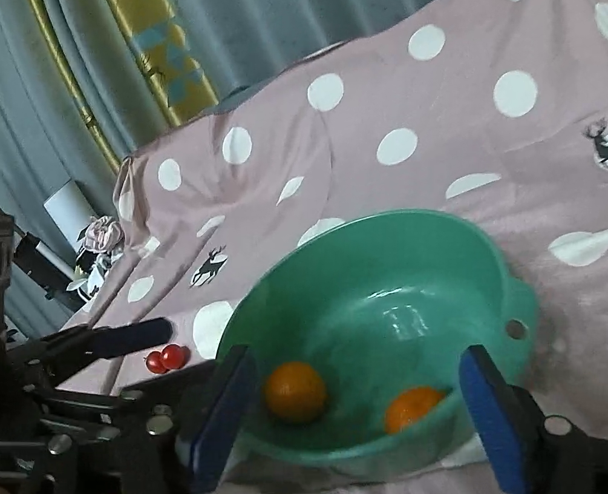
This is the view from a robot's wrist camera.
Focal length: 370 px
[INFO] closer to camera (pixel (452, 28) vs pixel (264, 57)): pixel (452, 28)
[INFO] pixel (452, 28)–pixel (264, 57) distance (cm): 65.4
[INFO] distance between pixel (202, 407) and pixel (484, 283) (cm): 21.3
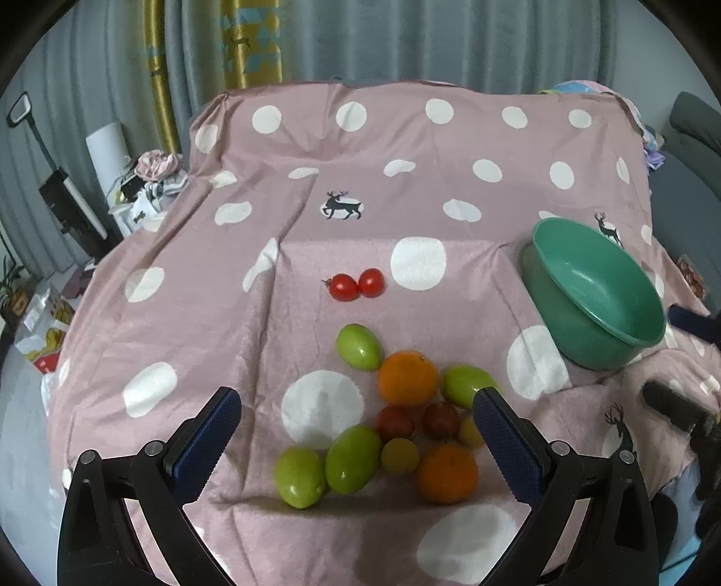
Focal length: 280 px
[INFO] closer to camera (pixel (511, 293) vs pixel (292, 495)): pixel (292, 495)
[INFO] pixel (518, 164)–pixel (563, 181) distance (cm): 12.0
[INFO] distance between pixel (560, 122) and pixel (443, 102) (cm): 31.4
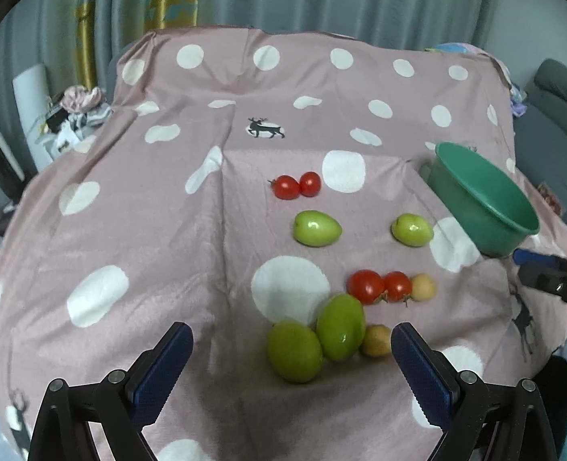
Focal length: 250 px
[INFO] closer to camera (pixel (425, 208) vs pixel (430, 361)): pixel (430, 361)
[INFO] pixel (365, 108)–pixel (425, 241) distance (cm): 45.6
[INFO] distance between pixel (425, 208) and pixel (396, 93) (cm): 48.0
